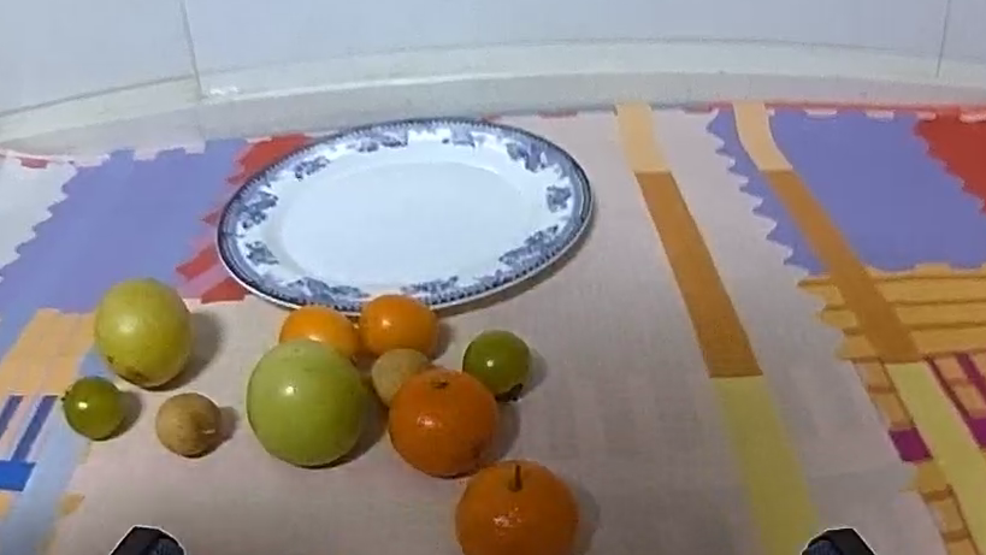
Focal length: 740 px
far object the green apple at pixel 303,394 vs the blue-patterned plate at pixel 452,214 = The blue-patterned plate
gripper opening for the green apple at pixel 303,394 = 4.7 cm
